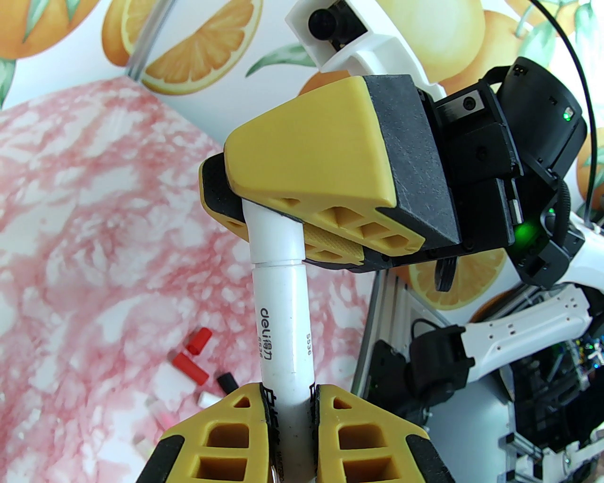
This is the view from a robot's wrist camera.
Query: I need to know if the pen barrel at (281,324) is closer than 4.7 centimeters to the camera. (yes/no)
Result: no
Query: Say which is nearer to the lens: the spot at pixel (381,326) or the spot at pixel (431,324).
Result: the spot at pixel (381,326)
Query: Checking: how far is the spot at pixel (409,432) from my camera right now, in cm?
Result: 6.3 centimeters
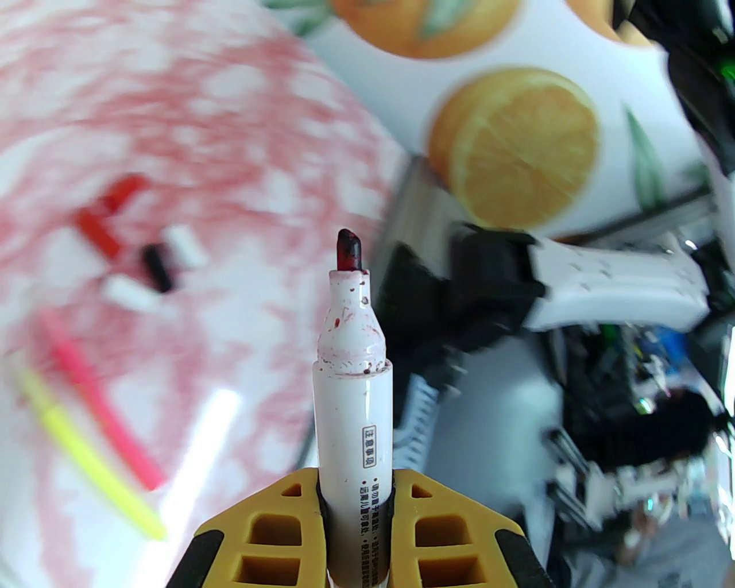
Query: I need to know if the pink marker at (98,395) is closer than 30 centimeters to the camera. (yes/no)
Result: yes
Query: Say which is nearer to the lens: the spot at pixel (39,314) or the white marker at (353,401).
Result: the white marker at (353,401)
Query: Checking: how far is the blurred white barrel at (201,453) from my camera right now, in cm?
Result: 20.9 centimeters
